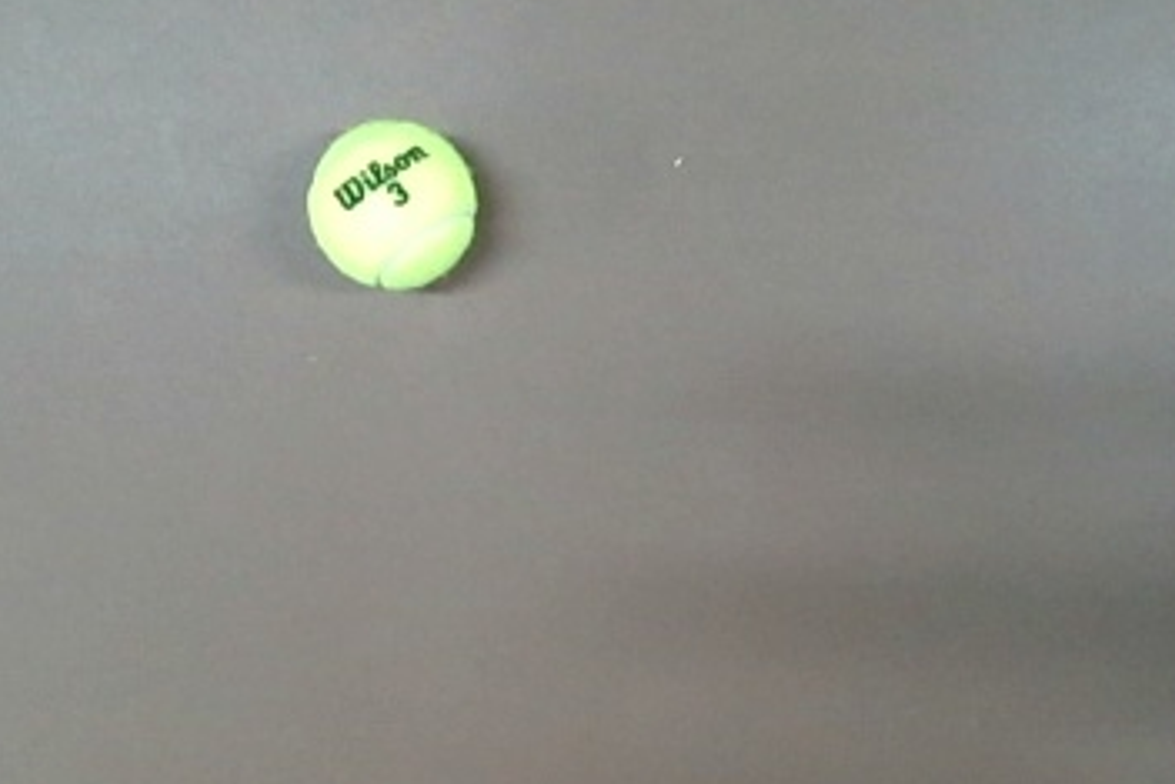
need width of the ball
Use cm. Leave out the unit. 7.0
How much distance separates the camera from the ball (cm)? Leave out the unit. 51.1
